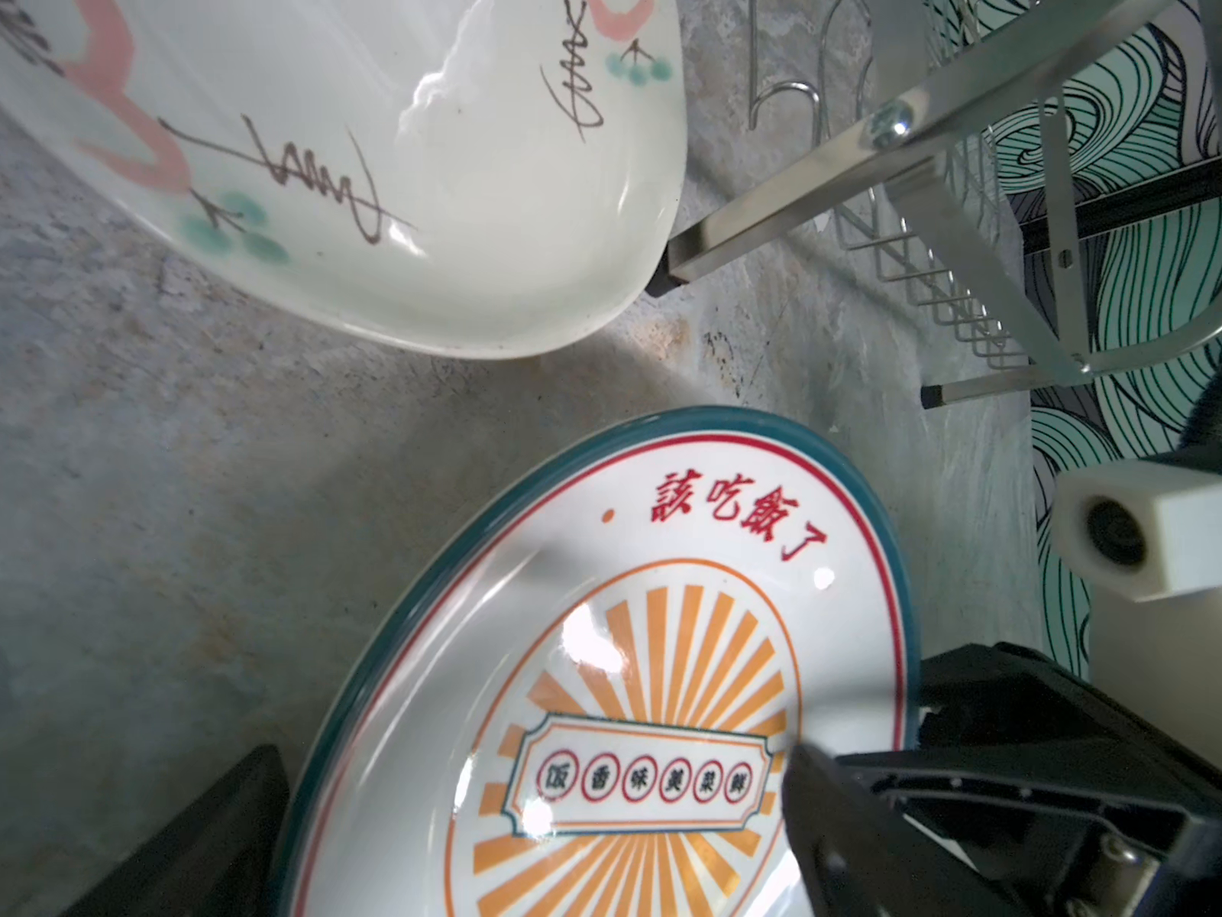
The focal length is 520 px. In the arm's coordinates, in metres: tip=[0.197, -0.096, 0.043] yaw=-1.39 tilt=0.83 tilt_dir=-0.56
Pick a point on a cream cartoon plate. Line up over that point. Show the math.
Cream cartoon plate: at (660, 619)
Where the gripper would land: (476, 736)
Error right in the picture ≈ 0.055 m
Error up in the picture ≈ 0.017 m
Picture right, in the arm's axes = (cos(yaw), sin(yaw)) = (cos(-1.39), sin(-1.39)) = (0.180, -0.984)
Picture up, in the arm's axes = (-sin(yaw), cos(yaw)) = (0.984, 0.180)
Move = error right * picture right + error up * picture up = 0.055 * (0.180, -0.984) + 0.017 * (0.984, 0.180) = (0.027, -0.051) m
Target = tip + move = (0.197, -0.096) + (0.027, -0.051) = (0.224, -0.147) m
Length of the move = sqrt(0.027^2 + (-0.051)^2) = 0.058 m
Already lined up (within 0.02 m)? 0.058 >= 0.02, so no
